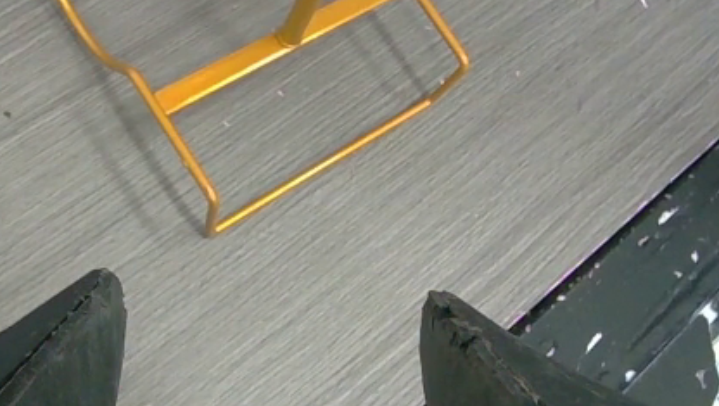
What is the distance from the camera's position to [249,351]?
14.12 inches

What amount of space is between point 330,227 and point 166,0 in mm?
148

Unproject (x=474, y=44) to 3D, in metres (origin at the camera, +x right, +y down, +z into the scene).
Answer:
(0.066, -0.093, 0.444)

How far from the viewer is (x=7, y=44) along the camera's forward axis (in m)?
0.354

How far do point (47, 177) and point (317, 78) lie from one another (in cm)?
15.0

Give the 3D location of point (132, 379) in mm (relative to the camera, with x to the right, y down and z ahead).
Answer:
(-106, 82, 337)

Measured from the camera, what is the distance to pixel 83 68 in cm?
36.4

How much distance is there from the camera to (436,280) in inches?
15.75

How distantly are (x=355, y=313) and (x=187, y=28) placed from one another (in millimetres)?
172

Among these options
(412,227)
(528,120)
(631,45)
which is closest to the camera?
(412,227)

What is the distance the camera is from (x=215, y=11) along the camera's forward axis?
15.56 inches

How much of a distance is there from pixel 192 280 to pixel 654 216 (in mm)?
273

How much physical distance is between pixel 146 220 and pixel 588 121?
0.265m

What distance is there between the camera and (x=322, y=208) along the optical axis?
1.274 ft

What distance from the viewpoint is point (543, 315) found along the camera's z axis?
0.417m

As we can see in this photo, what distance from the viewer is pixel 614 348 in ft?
1.393

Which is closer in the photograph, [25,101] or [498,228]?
[25,101]

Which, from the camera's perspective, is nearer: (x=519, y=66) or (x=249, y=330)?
(x=249, y=330)

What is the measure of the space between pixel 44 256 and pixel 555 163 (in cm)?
28.4

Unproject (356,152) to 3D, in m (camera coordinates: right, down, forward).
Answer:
(-0.002, -0.027, 0.402)

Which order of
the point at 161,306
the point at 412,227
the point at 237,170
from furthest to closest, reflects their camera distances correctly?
the point at 412,227 > the point at 237,170 > the point at 161,306

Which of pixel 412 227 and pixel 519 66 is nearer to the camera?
pixel 412 227

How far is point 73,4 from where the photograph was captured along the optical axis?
370 mm
